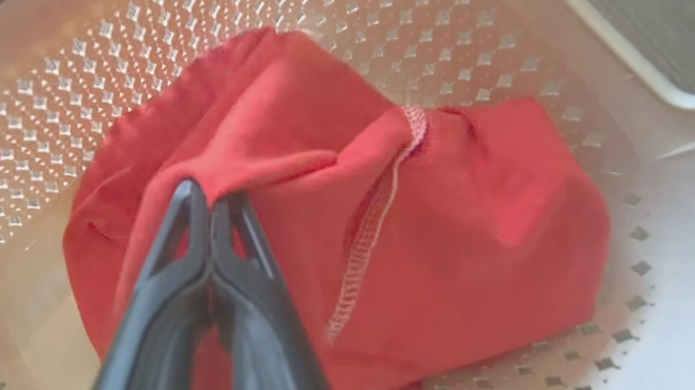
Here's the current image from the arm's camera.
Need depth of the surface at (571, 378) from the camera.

Approximately 21.3 cm.

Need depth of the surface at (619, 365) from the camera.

Approximately 20.3 cm.

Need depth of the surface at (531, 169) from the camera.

Approximately 19.5 cm.

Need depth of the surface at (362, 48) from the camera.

Approximately 24.0 cm.

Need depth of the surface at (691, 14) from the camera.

Approximately 39.7 cm.

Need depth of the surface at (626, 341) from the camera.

Approximately 20.6 cm.

